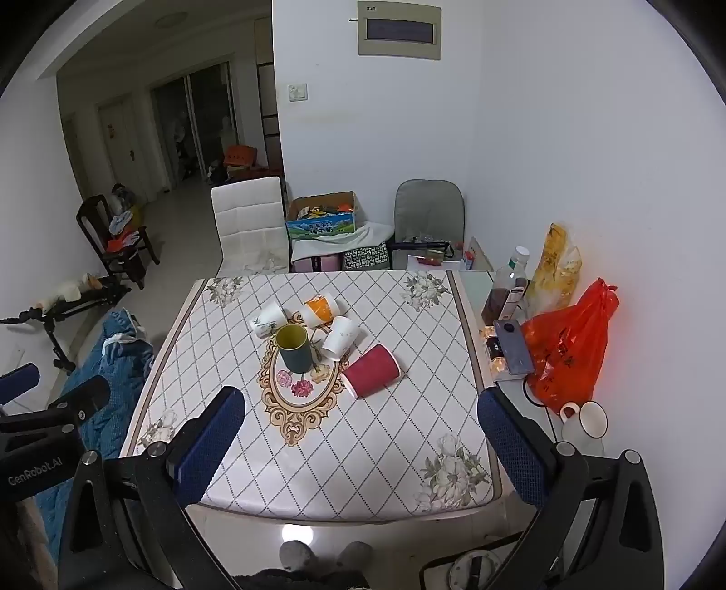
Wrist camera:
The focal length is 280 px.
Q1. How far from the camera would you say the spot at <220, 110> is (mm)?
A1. The depth is 3091 mm.

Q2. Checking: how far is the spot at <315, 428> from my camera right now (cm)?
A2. I'd say 53.7 cm.

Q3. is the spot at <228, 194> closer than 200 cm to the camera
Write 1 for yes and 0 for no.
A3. 1

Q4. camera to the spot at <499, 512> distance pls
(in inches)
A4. 34.5 in.

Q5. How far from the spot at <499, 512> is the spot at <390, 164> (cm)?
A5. 176.5 cm or so.

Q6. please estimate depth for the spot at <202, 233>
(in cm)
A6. Maybe 258.3 cm.

